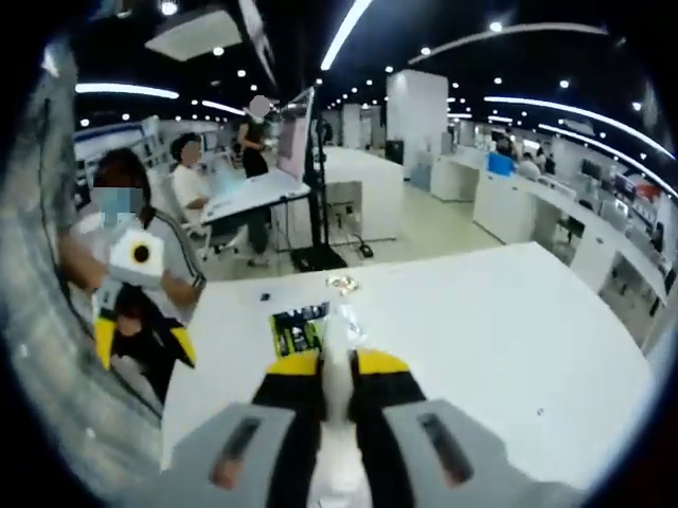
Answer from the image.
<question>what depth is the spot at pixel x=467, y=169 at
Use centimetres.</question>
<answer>288.1 cm.</answer>
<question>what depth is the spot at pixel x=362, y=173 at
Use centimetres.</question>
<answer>177.7 cm.</answer>
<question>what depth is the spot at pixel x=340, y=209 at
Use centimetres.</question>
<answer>222.6 cm.</answer>
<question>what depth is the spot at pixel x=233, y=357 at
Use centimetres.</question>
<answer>31.5 cm.</answer>
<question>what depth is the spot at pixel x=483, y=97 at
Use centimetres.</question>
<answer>357.6 cm.</answer>
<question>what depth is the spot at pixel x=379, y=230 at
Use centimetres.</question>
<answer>208.8 cm.</answer>
